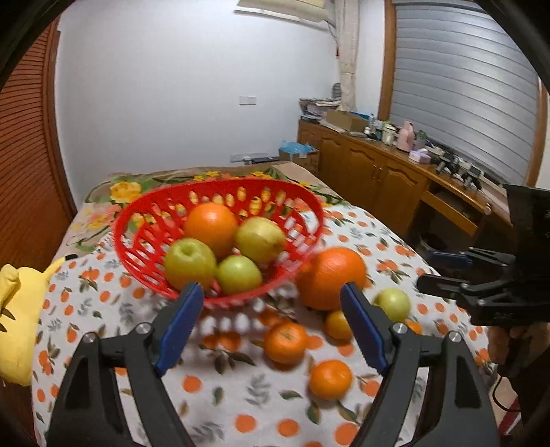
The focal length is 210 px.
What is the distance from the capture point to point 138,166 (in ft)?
5.566

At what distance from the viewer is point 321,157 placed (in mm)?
1893

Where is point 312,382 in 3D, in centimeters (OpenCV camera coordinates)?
(3.5, 13.6, 14.8)

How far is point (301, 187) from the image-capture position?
0.281m

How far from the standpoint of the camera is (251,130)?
6.522 ft

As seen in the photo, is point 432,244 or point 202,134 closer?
point 432,244

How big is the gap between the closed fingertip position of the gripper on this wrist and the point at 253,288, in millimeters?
107

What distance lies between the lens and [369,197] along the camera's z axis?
1.464m

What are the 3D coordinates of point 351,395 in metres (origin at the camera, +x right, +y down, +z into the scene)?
(0.080, 0.170, 0.152)

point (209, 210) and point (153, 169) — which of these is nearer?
point (209, 210)

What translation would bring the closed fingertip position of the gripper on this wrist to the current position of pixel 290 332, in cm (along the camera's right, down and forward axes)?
(1.7, 6.5, 5.4)

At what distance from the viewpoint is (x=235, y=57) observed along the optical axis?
1454 millimetres

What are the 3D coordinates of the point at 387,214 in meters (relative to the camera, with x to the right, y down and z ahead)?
(0.815, -0.101, 1.336)

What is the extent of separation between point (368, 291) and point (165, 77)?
2.067 meters

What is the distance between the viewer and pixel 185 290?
10.0 cm

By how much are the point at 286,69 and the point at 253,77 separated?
37.0 cm

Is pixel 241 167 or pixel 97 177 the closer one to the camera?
pixel 241 167

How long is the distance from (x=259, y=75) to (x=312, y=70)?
0.611 meters

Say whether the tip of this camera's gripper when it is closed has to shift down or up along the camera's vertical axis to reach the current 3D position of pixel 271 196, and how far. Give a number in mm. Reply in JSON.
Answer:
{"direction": "up", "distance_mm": 84}

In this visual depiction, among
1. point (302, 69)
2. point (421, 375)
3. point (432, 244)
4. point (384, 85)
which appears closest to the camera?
point (421, 375)

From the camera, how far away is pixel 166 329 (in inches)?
2.79

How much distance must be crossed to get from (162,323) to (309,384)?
0.151 m

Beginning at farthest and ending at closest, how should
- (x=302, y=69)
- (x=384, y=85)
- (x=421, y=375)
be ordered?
(x=302, y=69), (x=384, y=85), (x=421, y=375)

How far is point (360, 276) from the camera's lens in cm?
21.2

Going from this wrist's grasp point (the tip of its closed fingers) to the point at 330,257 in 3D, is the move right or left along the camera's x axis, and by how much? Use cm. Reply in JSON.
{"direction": "right", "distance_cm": 6.3}

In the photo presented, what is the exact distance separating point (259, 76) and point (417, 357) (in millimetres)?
2218

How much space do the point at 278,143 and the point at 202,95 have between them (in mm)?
972
